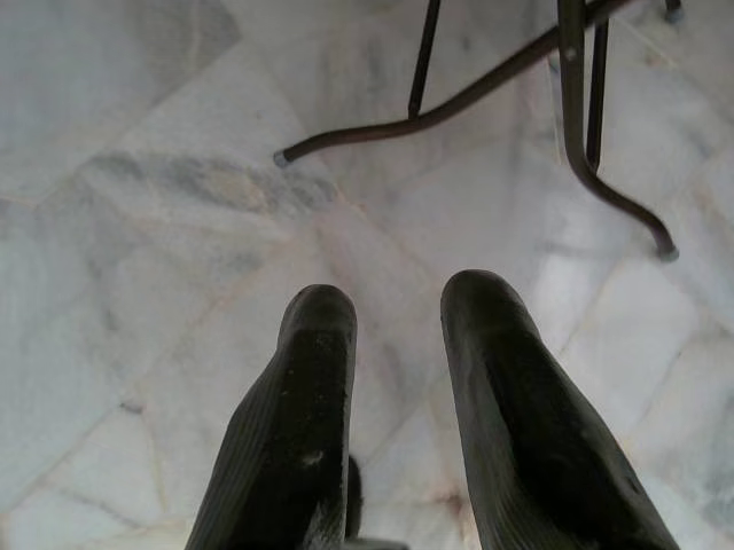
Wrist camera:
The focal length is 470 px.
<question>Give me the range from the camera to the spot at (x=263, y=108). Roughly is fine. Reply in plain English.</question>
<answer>Depth: 0.75 metres.</answer>
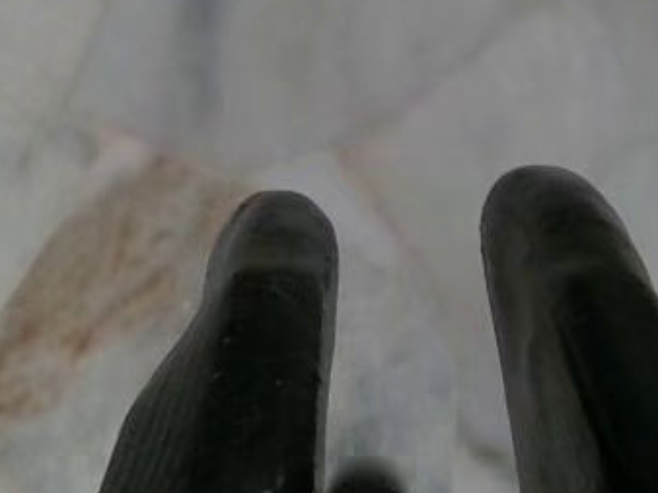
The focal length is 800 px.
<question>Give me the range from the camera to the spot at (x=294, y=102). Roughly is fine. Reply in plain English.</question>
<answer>Depth: 0.66 metres.</answer>
